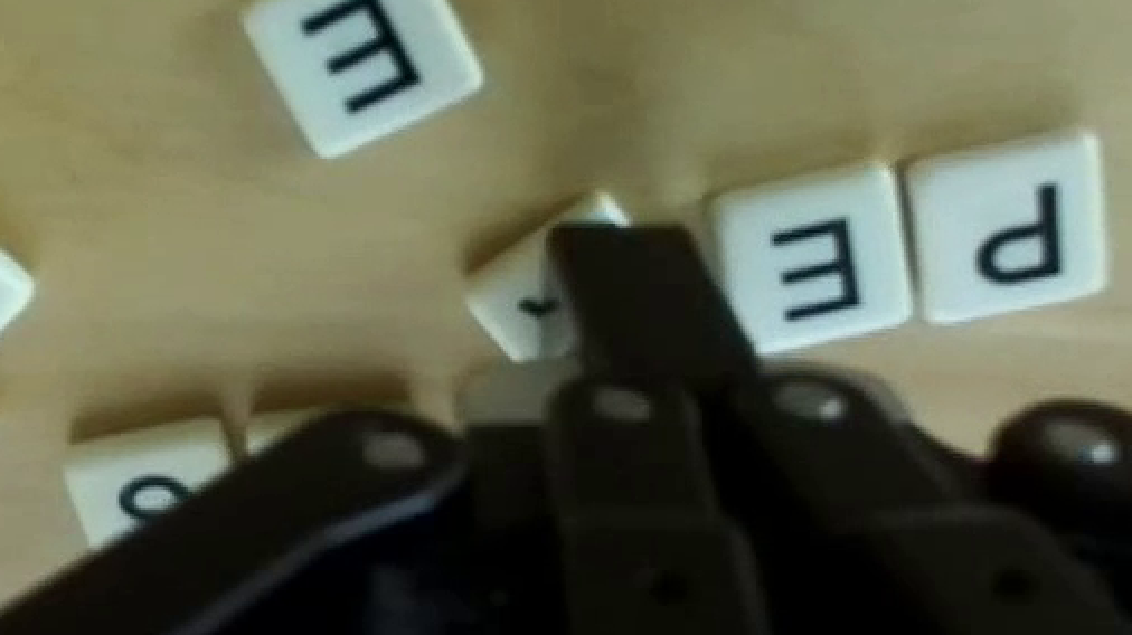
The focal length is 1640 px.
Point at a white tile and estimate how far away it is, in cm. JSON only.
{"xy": [352, 25], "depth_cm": 16.1}
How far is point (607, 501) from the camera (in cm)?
11.1
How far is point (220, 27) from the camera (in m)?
0.166
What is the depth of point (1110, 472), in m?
0.116
